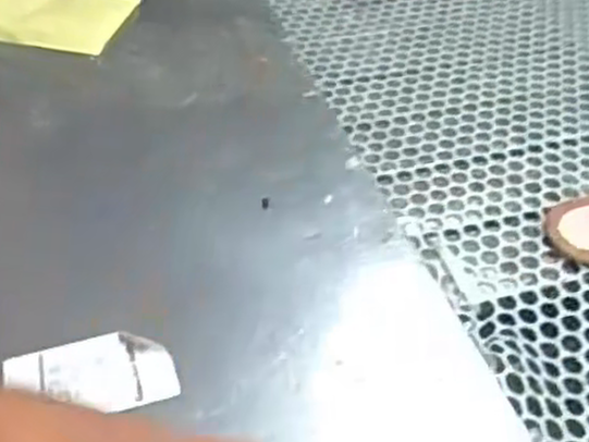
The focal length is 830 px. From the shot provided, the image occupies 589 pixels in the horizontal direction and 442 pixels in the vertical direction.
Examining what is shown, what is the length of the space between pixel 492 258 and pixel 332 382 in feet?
0.536

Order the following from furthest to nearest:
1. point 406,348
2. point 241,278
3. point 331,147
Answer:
point 331,147
point 241,278
point 406,348

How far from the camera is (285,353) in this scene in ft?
1.454

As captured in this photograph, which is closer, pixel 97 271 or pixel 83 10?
pixel 97 271

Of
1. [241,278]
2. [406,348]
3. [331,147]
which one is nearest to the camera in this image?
[406,348]

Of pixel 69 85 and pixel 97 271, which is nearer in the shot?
pixel 97 271

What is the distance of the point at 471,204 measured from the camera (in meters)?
0.579

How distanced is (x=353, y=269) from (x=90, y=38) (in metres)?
0.320

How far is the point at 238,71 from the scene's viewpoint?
2.175 feet

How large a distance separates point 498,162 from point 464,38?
194 millimetres

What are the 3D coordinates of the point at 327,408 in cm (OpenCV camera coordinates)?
(1.7, 9.5, 42.3)

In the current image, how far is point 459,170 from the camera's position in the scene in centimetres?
60.8

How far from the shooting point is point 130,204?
56.2 cm

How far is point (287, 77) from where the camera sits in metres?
0.662

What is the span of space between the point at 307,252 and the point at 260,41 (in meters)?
0.264

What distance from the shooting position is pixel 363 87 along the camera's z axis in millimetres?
698

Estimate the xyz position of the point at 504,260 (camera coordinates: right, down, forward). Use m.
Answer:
(0.137, 0.026, 0.537)

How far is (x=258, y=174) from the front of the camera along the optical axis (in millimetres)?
563

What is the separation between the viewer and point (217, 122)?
614 mm

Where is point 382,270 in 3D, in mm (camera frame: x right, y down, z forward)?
(52, 29, 484)

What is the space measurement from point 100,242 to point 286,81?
0.666 ft

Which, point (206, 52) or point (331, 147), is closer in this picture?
point (331, 147)

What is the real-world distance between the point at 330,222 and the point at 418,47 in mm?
300
